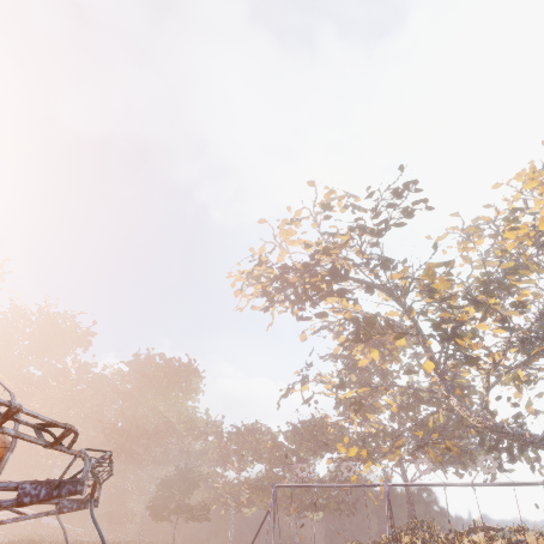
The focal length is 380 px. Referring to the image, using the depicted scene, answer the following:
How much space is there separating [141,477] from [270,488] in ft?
107

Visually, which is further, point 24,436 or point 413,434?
point 413,434

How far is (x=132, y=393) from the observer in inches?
2310

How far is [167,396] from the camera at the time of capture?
5694cm

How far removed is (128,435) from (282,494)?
73.8 ft

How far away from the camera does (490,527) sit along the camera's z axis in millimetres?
27000

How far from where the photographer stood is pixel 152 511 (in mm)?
38019

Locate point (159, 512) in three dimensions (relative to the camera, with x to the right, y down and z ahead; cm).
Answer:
(-1181, 2542, 3729)

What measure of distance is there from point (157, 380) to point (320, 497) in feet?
95.2

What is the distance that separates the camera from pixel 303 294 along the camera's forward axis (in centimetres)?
2840

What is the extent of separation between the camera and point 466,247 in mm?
34740

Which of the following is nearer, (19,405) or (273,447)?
(19,405)

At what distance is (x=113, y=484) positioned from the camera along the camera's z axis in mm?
68405

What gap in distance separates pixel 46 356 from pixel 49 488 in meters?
73.0

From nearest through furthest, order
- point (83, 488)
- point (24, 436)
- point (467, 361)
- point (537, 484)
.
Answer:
point (24, 436) < point (83, 488) < point (537, 484) < point (467, 361)

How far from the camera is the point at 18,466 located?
69.6m

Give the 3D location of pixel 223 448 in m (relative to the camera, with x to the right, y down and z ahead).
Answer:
(-8.31, 30.07, 61.47)

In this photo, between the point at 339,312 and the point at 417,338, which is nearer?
the point at 417,338

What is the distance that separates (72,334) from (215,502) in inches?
1522

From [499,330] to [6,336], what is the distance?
63.4m

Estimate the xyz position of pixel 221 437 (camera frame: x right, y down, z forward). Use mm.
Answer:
(-8207, 26619, 58006)

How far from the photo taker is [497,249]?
112ft

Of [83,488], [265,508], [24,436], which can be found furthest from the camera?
[265,508]
